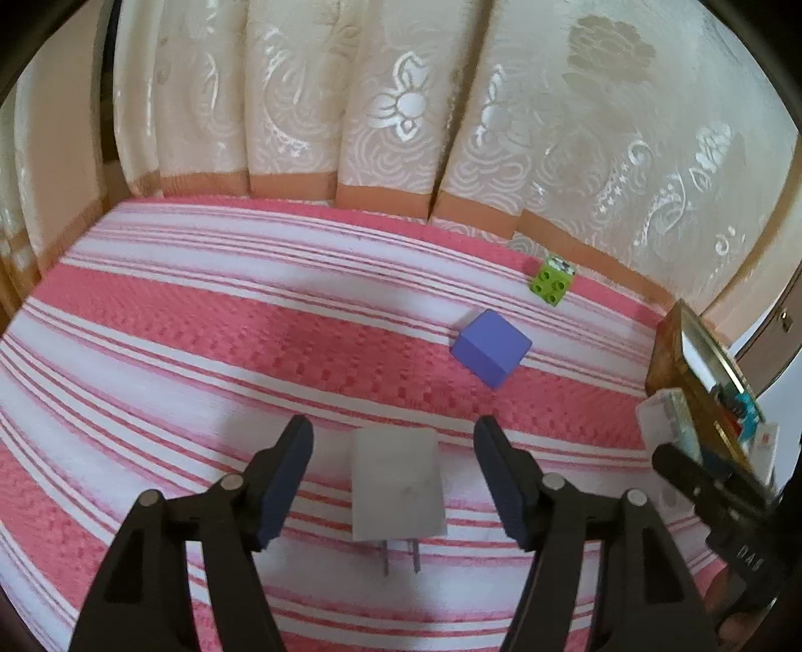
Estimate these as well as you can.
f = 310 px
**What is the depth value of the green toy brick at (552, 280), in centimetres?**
~24.5 cm

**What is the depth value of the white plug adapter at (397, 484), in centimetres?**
~11.0 cm

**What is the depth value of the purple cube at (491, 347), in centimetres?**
~17.6 cm

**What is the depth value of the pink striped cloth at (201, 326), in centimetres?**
~16.5 cm

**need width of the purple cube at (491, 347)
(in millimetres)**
~40 mm

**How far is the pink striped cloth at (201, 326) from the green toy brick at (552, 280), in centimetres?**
~27.8 cm

